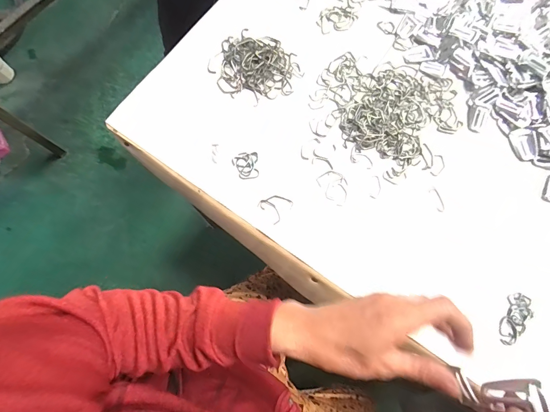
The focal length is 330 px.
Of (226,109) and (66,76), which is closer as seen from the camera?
(226,109)

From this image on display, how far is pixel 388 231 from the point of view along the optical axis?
16.91 inches

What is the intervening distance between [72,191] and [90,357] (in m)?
1.172

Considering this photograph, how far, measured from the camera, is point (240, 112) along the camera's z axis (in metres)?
0.461

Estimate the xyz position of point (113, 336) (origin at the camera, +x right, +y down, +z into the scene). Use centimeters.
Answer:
(-13.4, 10.8, 27.3)

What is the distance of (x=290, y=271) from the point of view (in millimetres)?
428

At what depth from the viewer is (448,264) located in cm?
42.9

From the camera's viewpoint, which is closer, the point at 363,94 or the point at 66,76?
the point at 363,94

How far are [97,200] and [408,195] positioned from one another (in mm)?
1155

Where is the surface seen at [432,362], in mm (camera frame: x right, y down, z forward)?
(116, 116, 241)

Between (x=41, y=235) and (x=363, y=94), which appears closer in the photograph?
(x=363, y=94)

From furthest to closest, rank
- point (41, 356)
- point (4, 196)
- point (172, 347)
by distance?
point (4, 196) > point (172, 347) > point (41, 356)

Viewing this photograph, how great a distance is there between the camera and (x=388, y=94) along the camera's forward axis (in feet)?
1.547

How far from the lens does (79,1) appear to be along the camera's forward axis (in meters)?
1.275

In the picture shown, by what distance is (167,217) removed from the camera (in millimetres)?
1220

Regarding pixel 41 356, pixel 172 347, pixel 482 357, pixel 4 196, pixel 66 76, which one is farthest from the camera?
pixel 66 76

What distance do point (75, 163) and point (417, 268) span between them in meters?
1.231

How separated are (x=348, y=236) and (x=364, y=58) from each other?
266 millimetres

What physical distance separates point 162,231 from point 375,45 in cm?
99.1

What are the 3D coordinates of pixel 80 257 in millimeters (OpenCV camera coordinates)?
(-731, 193, 1230)

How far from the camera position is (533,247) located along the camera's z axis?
1.447ft

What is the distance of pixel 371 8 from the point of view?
0.502 m

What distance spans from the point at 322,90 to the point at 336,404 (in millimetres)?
559
